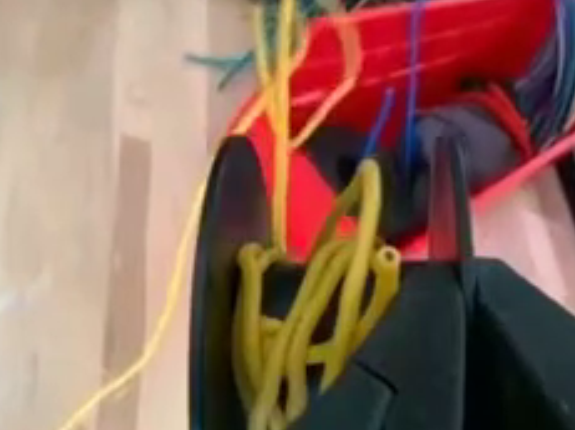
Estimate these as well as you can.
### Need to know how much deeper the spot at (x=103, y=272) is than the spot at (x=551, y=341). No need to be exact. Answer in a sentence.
The front-to-back separation from the spot at (x=551, y=341) back to the spot at (x=103, y=272) is 27 centimetres.

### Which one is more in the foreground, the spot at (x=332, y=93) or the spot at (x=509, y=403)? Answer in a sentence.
Of the spot at (x=332, y=93) and the spot at (x=509, y=403), the camera is closer to the spot at (x=509, y=403).

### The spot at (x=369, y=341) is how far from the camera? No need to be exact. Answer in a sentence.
The spot at (x=369, y=341) sits 8 centimetres from the camera.

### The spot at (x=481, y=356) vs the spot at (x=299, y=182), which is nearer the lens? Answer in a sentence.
Between the spot at (x=481, y=356) and the spot at (x=299, y=182), the lens is nearest to the spot at (x=481, y=356).

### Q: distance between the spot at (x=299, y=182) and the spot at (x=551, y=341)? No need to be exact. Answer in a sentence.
As the crow flies, the spot at (x=299, y=182) to the spot at (x=551, y=341) is 29 centimetres.

